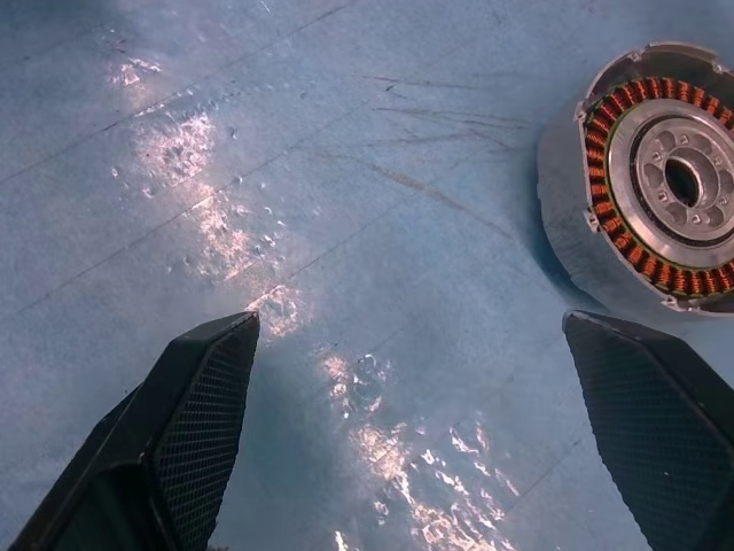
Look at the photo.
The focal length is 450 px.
(1) How far does the housing at [664, 185] lie from the point of view of this shot, in inches? Digits only.
Solution: 6.4
(2) Estimate the distance from the camera to the surface at [603, 40]. In inches, please. Digits only.
Solution: 8.0
(3) Depth to the surface at [640, 525], please. In inches, please. Digits only.
Solution: 2.9
(4) Check the photo: how much farther is the surface at [560, 74] than the surface at [219, 365], in inches? Digits only.
Solution: 4.4
(5) i need the depth for the surface at [45, 358]
In inches, please. Digits only.
Solution: 5.0
(6) Of the two, the surface at [486, 226] and the surface at [49, 209], which one is farther back?
Solution: surface at [486, 226]
